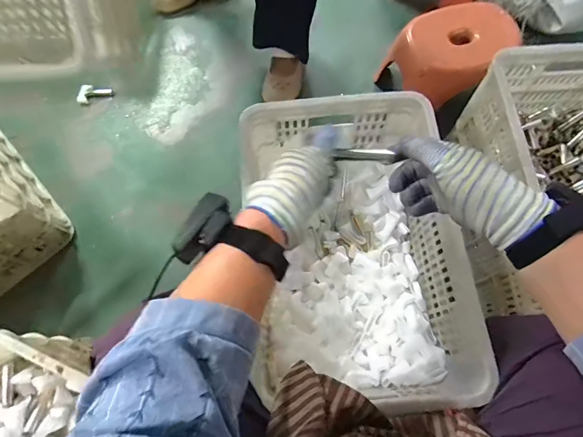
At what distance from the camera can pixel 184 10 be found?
3.686 feet

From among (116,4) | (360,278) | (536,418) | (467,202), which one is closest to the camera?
(467,202)

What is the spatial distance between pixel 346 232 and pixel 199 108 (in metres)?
0.545

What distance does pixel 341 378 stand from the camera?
2.119 feet

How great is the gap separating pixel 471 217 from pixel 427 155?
0.252 feet

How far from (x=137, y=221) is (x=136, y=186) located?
92 millimetres

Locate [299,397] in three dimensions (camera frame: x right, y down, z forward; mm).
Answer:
(11, 233, 475)

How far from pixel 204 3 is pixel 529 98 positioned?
0.933 meters

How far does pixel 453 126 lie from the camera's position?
84.8 centimetres

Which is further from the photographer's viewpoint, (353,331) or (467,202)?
(353,331)

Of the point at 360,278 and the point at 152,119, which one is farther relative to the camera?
the point at 152,119

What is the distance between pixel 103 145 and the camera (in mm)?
987

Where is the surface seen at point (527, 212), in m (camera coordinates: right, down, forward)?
(0.216, -0.005, 0.334)

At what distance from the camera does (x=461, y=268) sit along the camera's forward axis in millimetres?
578

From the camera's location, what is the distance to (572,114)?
80.7 centimetres

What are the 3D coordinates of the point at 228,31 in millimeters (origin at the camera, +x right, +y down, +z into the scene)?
(-188, -555, 1084)

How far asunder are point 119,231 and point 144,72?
1.627 ft

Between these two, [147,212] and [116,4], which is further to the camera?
[147,212]

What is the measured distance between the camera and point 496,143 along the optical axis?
71.0 cm

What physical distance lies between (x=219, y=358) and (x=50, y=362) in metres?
0.411

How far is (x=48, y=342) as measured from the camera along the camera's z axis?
0.656 m

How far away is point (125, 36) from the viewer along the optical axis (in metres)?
0.638

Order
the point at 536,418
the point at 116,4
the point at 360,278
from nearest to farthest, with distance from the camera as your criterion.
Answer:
the point at 536,418
the point at 116,4
the point at 360,278
